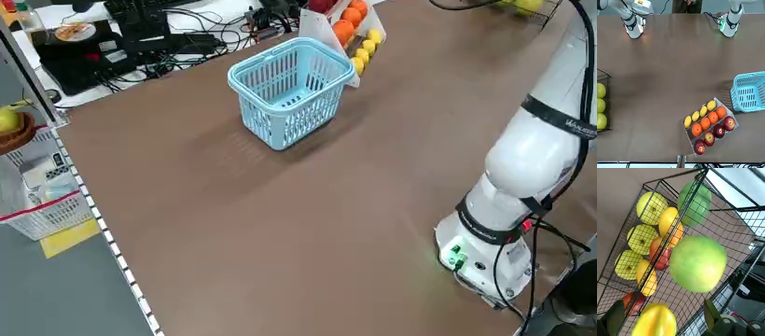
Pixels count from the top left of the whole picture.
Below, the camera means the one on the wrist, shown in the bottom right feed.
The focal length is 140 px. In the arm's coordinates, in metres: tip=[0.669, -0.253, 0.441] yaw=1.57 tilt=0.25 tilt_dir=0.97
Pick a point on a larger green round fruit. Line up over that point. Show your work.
Larger green round fruit: pixel (696, 262)
Where the gripper would land: (653, 253)
Offset right in the image ≈ 0.054 m
Offset up in the image ≈ 0.028 m, ignoring height (the point only appears below the landing spot because of the viewpoint)
Image right, in the arm's axes = (cos(yaw), sin(yaw)) = (cos(1.57), sin(1.57)) = (0.001, 1.000)
Image up, in the arm's axes = (-sin(yaw), cos(yaw)) = (-1.000, 0.001)
Move = offset right * image right + offset up * image up = 0.054 * (0.001, 1.000) + 0.028 * (-1.000, 0.001) = (-0.028, 0.054) m
Target = tip + move = (0.669, -0.253) + (-0.028, 0.054) = (0.641, -0.199) m
Distance to move = sqrt((-0.028)^2 + 0.054^2) = 0.061 m
Lined up to begin with (within 0.02 m)? 0.061 >= 0.02, so no
